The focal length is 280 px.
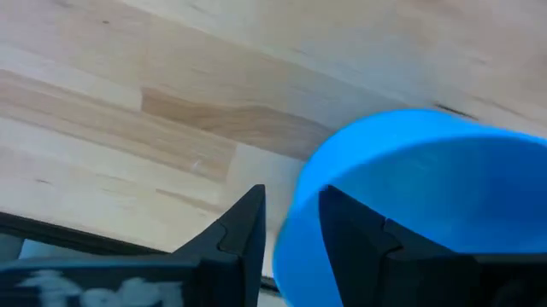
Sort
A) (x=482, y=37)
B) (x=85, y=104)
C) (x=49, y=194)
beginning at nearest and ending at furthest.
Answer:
(x=482, y=37), (x=85, y=104), (x=49, y=194)

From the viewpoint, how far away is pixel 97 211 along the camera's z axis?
0.547 ft

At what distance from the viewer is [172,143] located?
0.453ft

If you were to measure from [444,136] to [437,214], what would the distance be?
0.08 metres

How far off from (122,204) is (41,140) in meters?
0.05

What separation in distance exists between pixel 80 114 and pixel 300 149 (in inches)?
4.19

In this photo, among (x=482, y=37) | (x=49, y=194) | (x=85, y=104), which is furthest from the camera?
(x=49, y=194)

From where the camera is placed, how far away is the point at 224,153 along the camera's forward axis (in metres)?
0.14

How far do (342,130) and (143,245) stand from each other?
0.482 feet

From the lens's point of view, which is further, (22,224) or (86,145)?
(22,224)

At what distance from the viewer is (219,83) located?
0.394 ft

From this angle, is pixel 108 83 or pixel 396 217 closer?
pixel 108 83

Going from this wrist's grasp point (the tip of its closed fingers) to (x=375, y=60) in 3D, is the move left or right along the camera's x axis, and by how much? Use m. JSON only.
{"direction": "right", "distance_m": 0.031}

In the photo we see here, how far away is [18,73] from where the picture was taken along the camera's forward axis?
12.2 centimetres

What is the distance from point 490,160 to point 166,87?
14.8 cm

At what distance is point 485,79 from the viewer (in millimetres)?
112

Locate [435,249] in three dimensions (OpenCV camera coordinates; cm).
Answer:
(3.5, 2.1, 6.0)

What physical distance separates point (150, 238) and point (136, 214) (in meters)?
0.02

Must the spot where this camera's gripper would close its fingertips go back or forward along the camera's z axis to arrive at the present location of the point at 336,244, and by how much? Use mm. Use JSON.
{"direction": "back", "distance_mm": 22}

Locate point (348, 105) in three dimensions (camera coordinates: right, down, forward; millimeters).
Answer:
(33, -21, 122)

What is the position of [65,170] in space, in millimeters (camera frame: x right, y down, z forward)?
(-113, 10, 151)

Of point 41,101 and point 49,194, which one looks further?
point 49,194

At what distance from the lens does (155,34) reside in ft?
0.36

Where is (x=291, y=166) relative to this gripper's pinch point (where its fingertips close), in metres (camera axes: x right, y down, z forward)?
(-0.001, -0.011, 0.032)

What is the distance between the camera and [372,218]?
75mm

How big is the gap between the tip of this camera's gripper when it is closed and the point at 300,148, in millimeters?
33

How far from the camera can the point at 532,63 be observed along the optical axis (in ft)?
0.35
